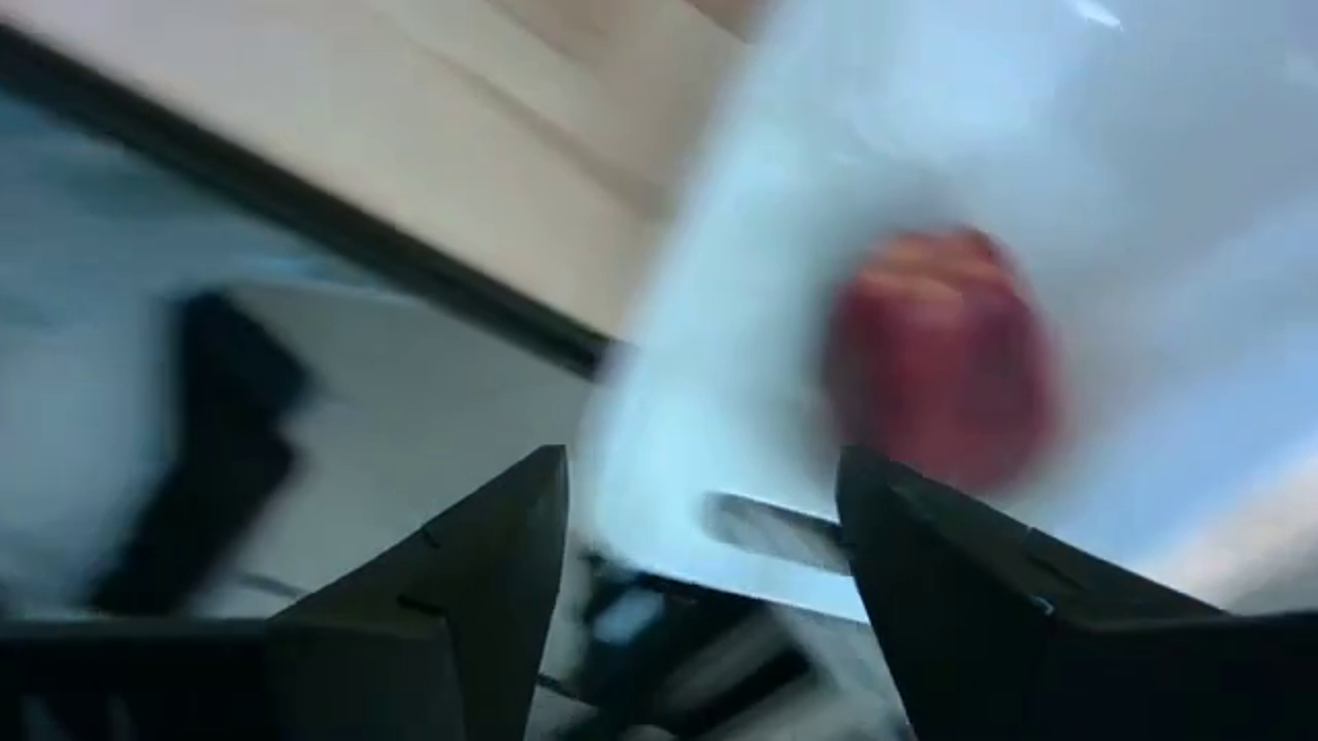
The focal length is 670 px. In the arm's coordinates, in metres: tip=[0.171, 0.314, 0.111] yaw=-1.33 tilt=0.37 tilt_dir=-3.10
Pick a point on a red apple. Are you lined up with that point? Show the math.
Red apple: pixel (935, 359)
Spot straight below the gripper: (725, 178)
Error right in the image ≈ 0.061 m
Error up in the image ≈ -0.033 m
Image right, in the arm's axes = (cos(yaw), sin(yaw)) = (cos(-1.33), sin(-1.33)) = (0.238, -0.971)
Image up, in the arm's axes = (-sin(yaw), cos(yaw)) = (0.971, 0.238)
Move = error right × image right + error up × image up = 0.061 × (0.238, -0.971) + (-0.033) × (0.971, 0.238) = (-0.018, -0.067) m
Goal = tip + move = (0.171, 0.314) + (-0.018, -0.067) = (0.153, 0.247) m
Length of the move = √((-0.018)² + (-0.067)²) = 0.069 m
Lined up (within 0.02 m)? 0.069 ≥ 0.02, so no
